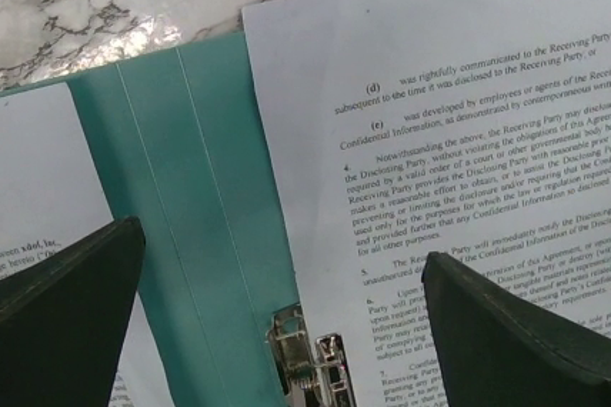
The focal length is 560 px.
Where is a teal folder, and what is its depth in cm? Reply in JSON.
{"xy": [169, 117], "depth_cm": 19.3}
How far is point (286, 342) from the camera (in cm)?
22.3
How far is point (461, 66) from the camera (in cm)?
20.0
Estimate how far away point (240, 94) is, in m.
0.194
